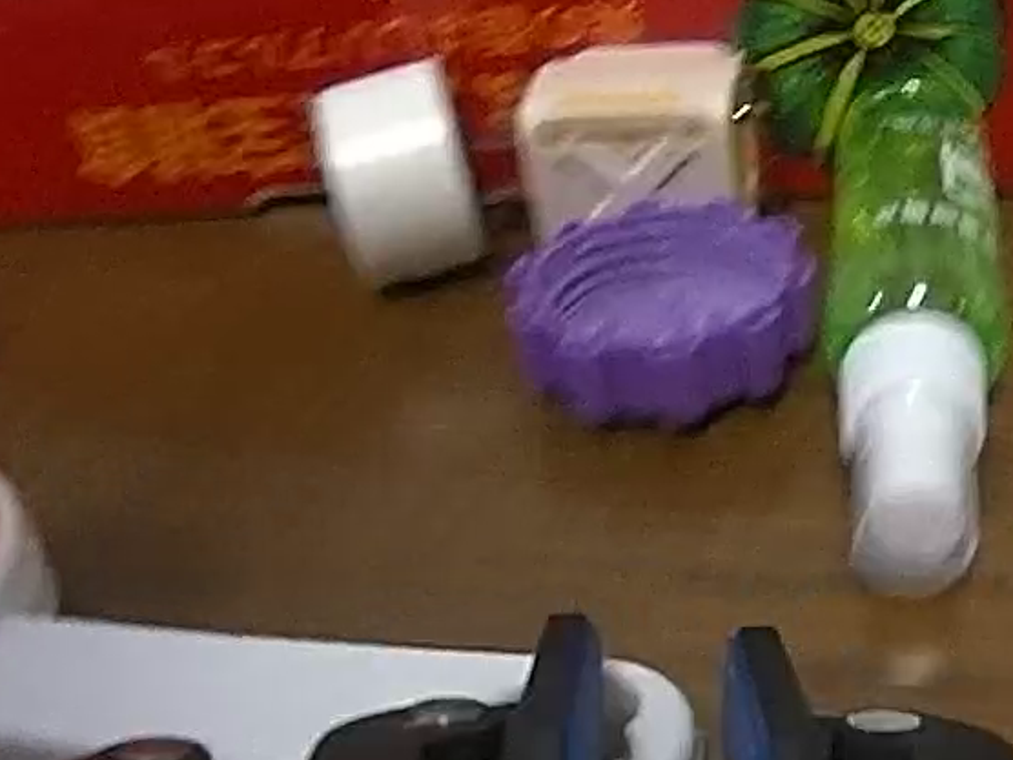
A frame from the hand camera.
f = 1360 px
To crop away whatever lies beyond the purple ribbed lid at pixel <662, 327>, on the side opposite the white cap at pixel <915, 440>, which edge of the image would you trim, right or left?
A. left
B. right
A
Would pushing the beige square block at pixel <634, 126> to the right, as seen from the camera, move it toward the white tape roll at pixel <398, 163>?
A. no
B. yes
A
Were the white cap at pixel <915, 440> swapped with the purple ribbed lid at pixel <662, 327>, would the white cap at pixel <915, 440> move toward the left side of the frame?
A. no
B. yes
B
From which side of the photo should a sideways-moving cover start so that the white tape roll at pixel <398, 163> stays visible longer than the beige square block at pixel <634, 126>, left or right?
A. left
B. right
B
